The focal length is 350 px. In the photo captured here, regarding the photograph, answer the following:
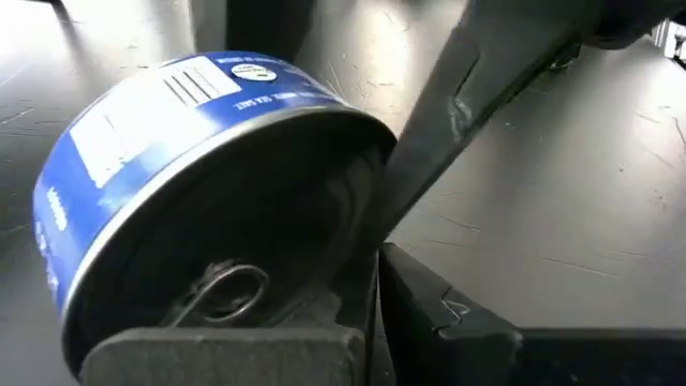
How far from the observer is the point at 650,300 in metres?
0.134

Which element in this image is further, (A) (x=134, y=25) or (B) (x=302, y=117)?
(A) (x=134, y=25)

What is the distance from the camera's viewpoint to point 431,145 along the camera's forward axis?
0.227ft

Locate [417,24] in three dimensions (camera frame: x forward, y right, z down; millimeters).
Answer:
(288, 59, -144)

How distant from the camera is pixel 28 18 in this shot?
25.1cm

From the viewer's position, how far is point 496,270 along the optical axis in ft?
0.453

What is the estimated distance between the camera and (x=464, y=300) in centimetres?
6.7

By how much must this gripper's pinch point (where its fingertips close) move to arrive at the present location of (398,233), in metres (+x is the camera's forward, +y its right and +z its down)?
(0.037, 0.012, -0.004)

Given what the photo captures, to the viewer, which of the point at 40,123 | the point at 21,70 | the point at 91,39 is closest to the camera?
the point at 40,123

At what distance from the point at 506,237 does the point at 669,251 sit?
7.2 cm

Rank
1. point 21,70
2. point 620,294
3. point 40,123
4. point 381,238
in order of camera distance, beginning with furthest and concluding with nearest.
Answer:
point 21,70, point 40,123, point 620,294, point 381,238

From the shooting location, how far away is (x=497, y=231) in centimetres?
15.1

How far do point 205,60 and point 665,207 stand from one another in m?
0.211

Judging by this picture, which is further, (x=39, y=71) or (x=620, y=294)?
(x=39, y=71)

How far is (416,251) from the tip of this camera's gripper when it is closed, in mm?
37

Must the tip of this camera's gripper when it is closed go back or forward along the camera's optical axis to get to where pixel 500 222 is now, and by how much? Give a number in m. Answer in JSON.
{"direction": "forward", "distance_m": 0.045}

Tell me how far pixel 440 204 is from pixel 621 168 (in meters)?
0.109

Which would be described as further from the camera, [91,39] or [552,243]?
[91,39]

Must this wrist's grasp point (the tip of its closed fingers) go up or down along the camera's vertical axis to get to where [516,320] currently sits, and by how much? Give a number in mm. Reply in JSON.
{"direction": "down", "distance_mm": 26}

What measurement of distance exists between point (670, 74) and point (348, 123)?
31.6 cm

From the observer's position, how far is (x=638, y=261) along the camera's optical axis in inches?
5.73

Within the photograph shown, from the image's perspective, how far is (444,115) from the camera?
2.61 inches

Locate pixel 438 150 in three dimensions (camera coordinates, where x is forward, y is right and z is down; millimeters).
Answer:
(69, 18, -9)

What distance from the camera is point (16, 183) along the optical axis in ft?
0.496

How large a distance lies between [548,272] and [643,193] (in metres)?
0.083

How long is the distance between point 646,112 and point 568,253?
0.150 m

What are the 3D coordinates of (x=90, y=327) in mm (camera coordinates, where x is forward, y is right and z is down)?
(60, -45, 23)
